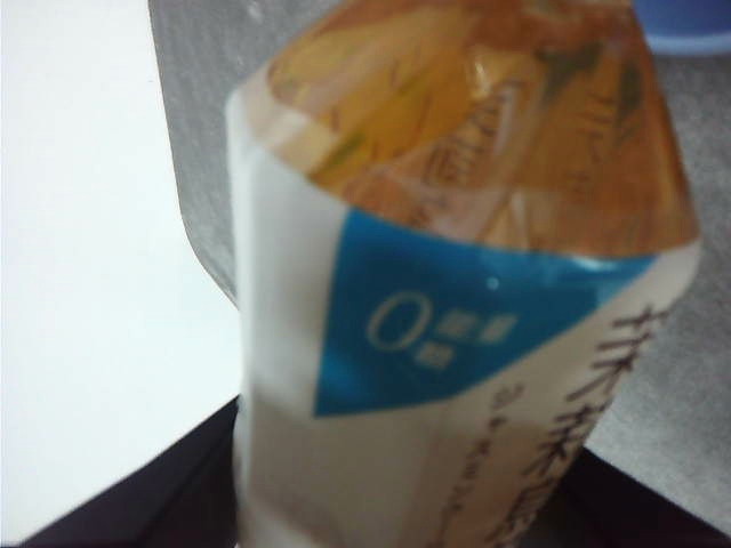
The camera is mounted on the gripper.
Q1. distance the surface at (470, 94) and the surface at (509, 485)
Report lengths in centimeters. Reply in plain English.
A1. Somewhere around 12.8 cm.

Q2. What's the camera depth reading for the tea bottle @ (457, 341), in centimeters? Reply in plain English.
A2. Depth: 6.7 cm.

Q3. Can you tell me which is farther away, the surface at (509, 485) or the surface at (470, 94)? Reply in plain English.
A3. The surface at (470, 94) is further.

Q4. How much farther than the surface at (647, 152) is the surface at (134, 268) from the camera, in centimeters? Reply in plain English.
A4. Approximately 53.3 cm.

Q5. In this picture, how far from the camera is the surface at (475, 148), in centimeters? Reply in plain English.
A5. It's 16.9 cm away.

Q6. What depth would a depth sensor at the camera report for the surface at (442, 154), in centimeters? Reply in plain English.
A6. Looks like 16.7 cm.

Q7. What is the depth value of the surface at (492, 232), in centimeters? Reply in plain English.
A7. Depth: 15.7 cm.

